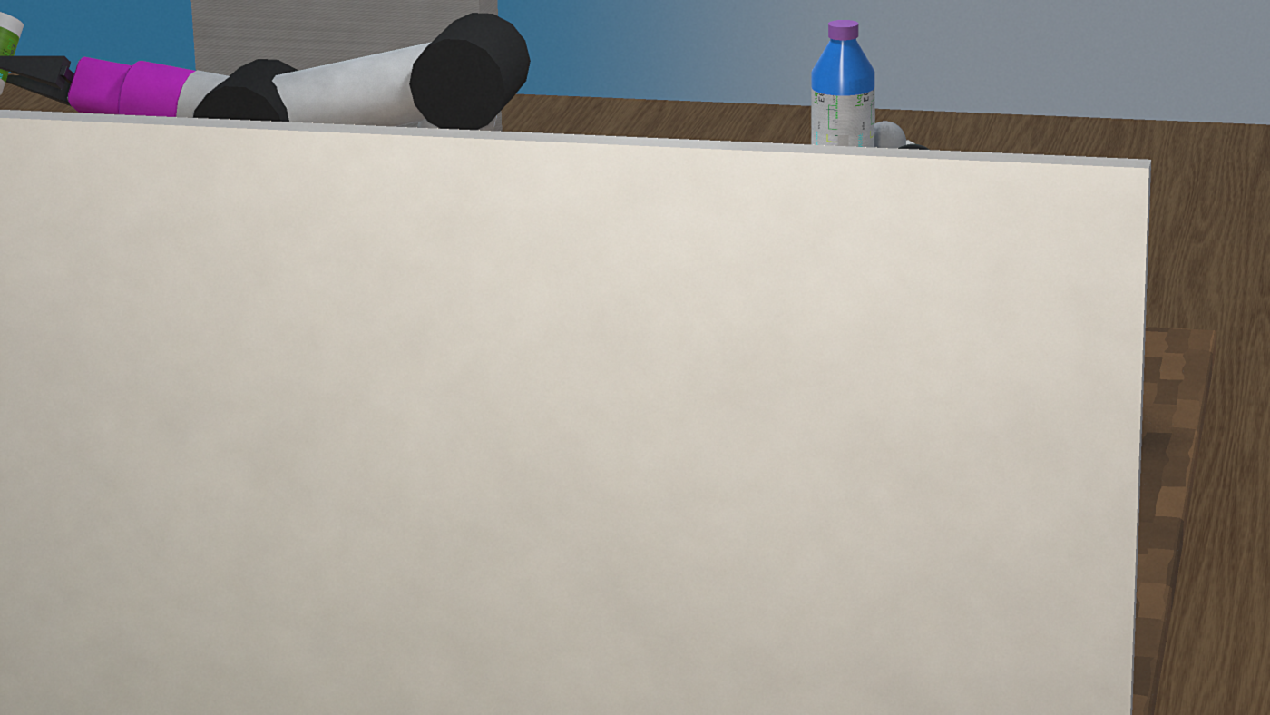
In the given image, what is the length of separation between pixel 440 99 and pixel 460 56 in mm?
51

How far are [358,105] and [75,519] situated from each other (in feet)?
3.326

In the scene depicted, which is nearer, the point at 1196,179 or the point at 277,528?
the point at 277,528

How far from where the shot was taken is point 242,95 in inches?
133.05

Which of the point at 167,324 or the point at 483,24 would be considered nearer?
the point at 167,324

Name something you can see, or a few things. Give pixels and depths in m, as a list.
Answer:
- bottle (843, 91): 3.294 m

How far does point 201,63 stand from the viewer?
4.835 m

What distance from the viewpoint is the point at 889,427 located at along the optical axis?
2.297 m

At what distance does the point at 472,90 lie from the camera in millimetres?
3367

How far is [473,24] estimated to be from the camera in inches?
134.07

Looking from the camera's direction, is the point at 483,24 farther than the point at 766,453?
Yes

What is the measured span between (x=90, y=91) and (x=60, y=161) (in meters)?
1.121

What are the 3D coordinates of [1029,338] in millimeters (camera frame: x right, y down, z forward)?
(266, -13, 2253)

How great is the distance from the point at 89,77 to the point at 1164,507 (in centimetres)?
119.2

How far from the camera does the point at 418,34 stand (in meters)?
4.747

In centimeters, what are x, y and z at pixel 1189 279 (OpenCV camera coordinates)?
(105.2, -14.9, 633.8)

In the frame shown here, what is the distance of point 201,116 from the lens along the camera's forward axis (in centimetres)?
339.7

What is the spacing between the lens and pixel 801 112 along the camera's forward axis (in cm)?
746.8
